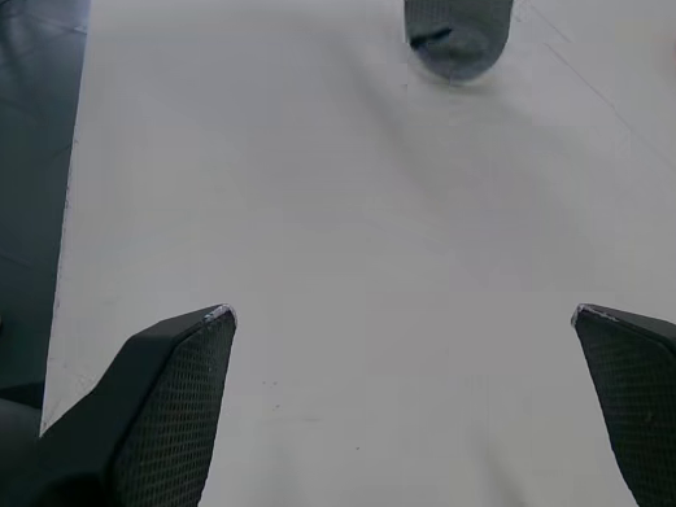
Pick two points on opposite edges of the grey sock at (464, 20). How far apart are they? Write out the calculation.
Actual size ≈ 6.5 cm
Edges: (406, 20), (509, 20)
Apparent size = 509 − 406 = 103 px
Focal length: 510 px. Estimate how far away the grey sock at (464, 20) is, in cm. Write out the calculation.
Distance = focal length × actual size ÷ apparent size = 510 × 6.5 ÷ 103 = 32.2 cm
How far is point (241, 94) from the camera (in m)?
0.340
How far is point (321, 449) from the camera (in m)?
0.181
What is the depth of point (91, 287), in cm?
22.4
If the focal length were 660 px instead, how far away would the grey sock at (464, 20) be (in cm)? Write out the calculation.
Distance = focal length × actual size ÷ apparent size = 660 × 6.5 ÷ 103 = 41.7 cm
